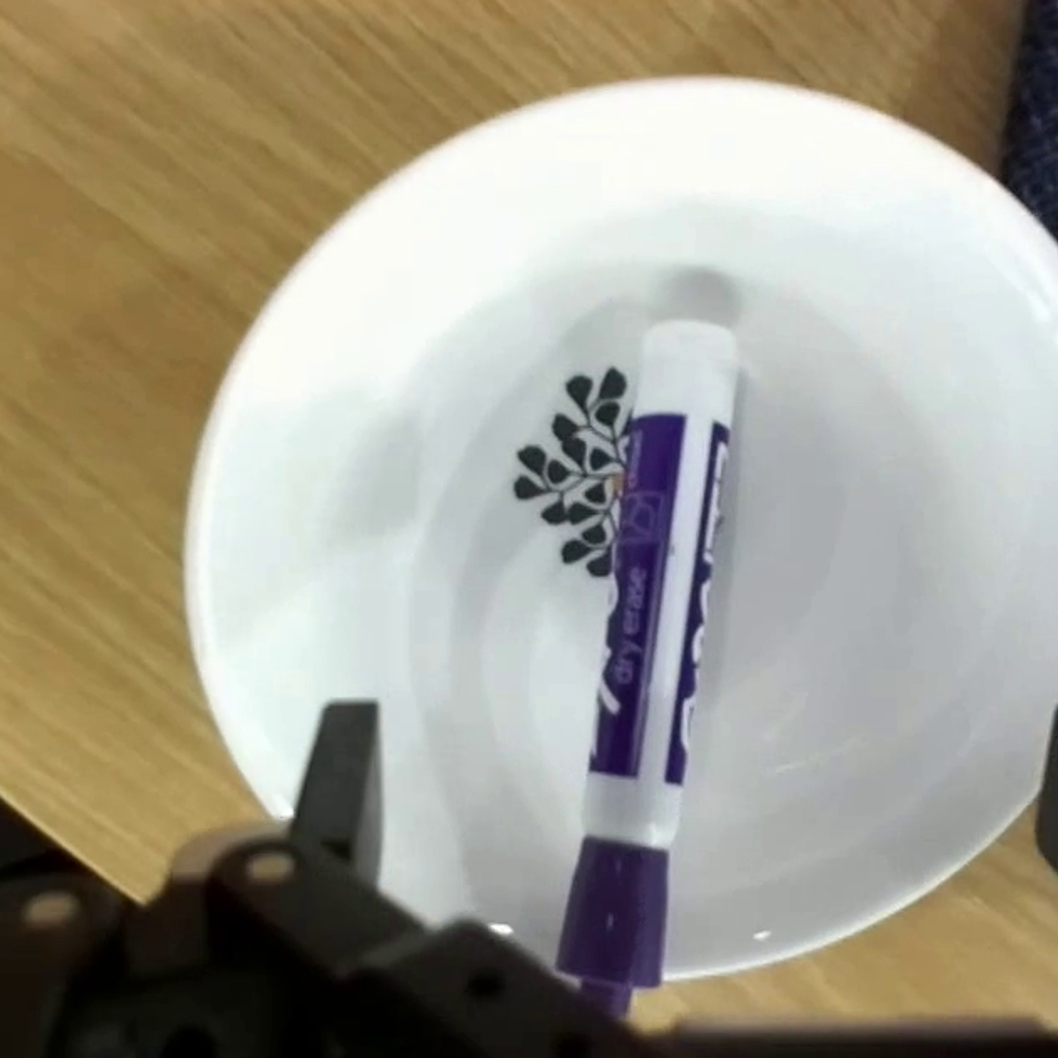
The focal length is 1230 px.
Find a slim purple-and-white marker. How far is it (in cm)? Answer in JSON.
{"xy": [641, 622], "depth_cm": 19.5}
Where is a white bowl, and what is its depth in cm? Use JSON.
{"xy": [904, 554], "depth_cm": 22.6}
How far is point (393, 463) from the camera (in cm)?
19.6
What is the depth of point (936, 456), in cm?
21.6
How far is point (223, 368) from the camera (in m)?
0.23
